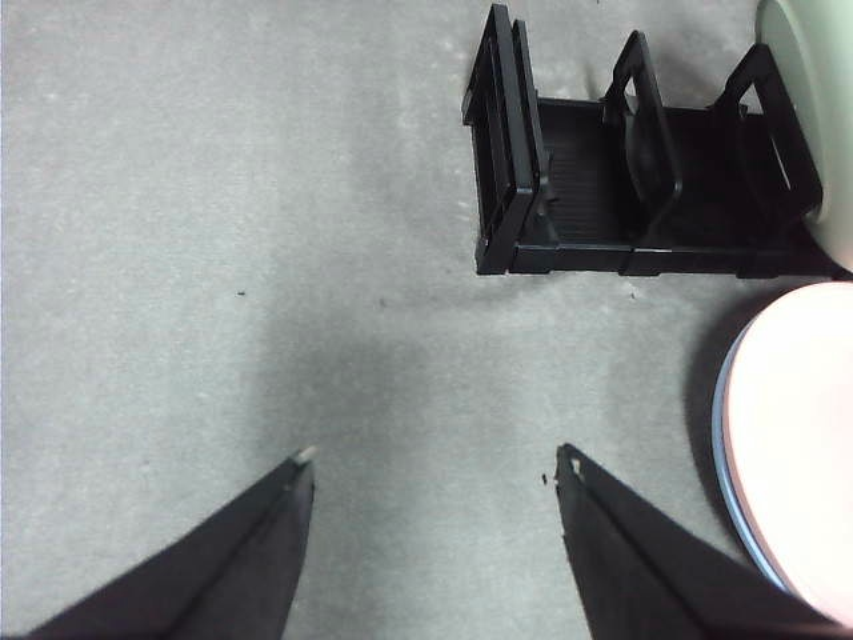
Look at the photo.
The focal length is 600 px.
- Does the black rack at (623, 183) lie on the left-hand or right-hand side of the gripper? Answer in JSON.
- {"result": "right"}
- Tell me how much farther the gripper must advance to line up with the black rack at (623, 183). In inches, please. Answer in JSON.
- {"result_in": 10.6}
